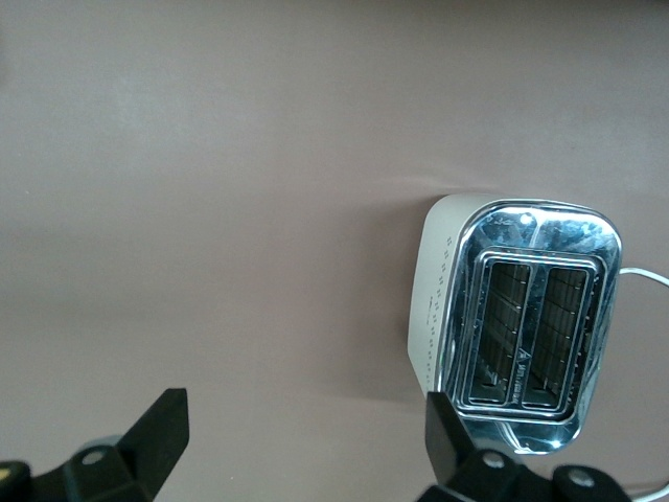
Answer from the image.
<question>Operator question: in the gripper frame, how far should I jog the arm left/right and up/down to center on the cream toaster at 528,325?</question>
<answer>It's 7.5 inches right and 1.3 inches down in the gripper's frame.</answer>
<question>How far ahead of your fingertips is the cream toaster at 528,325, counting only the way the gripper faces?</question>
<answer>It's 8.0 inches.</answer>
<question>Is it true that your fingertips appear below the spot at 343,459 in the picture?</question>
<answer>No.</answer>
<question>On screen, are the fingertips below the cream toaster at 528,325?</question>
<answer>Yes.</answer>
